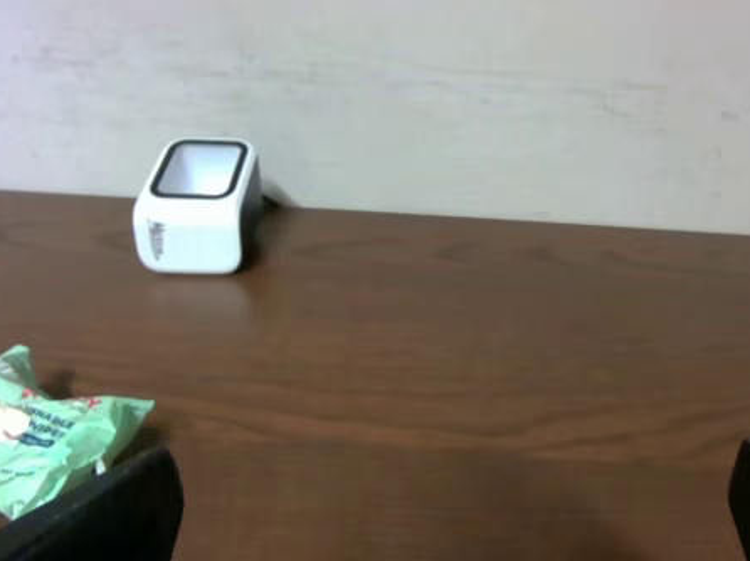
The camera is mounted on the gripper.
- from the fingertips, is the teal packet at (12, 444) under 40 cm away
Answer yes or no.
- yes
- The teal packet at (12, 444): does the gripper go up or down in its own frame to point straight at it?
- down
